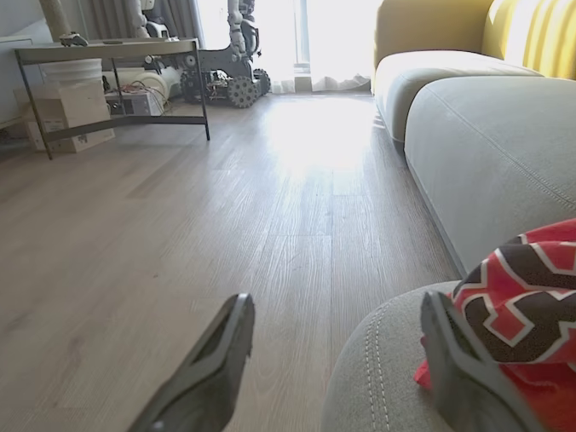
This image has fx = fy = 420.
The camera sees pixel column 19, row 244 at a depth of 130.3 centimeters.
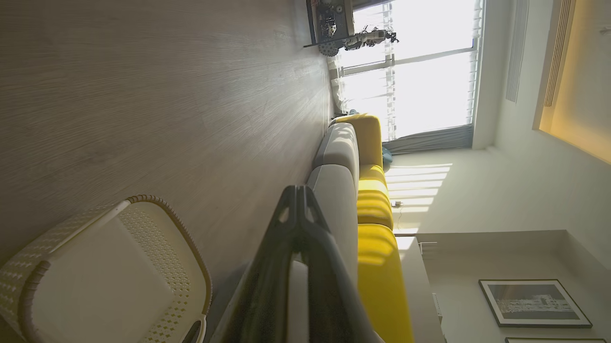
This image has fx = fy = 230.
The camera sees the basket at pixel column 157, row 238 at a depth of 43.5 centimeters.
